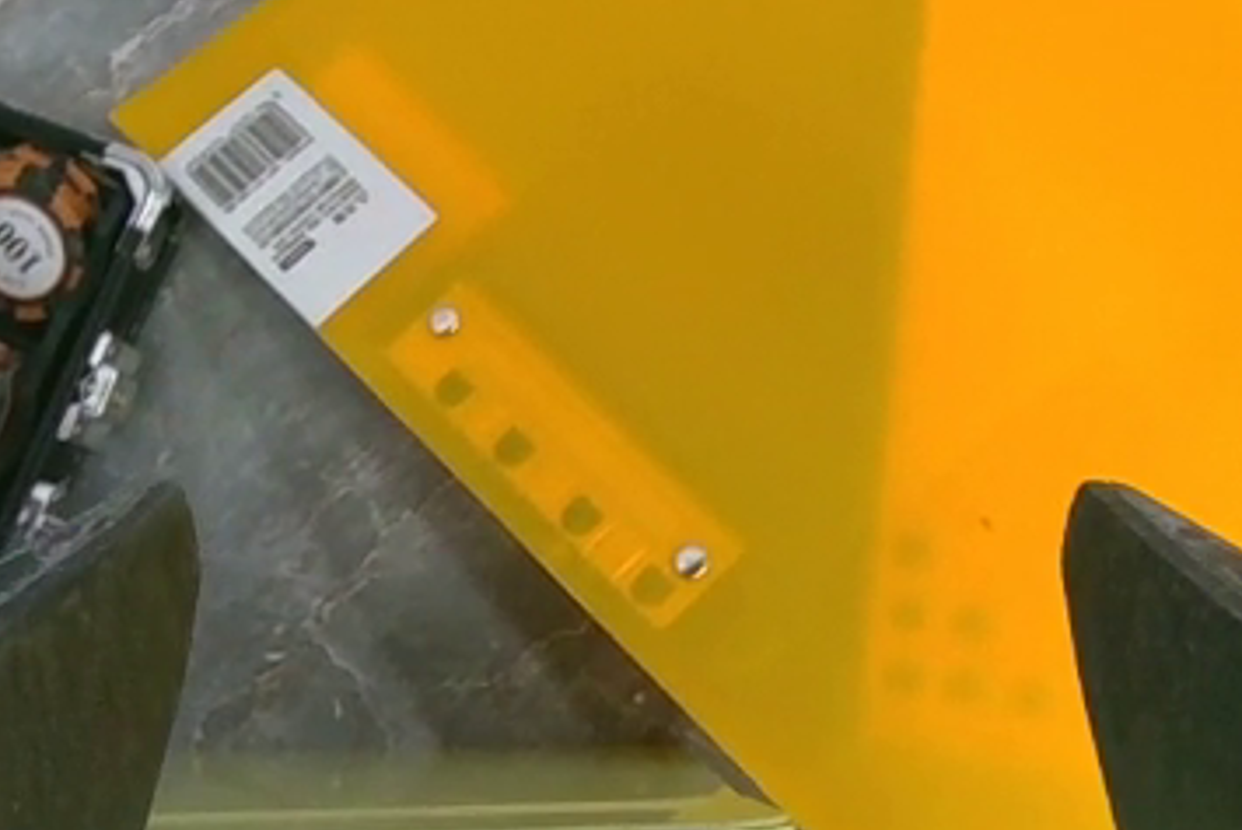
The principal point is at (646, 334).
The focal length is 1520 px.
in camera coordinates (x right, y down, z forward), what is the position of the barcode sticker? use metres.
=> (-0.084, -0.031, 0.390)
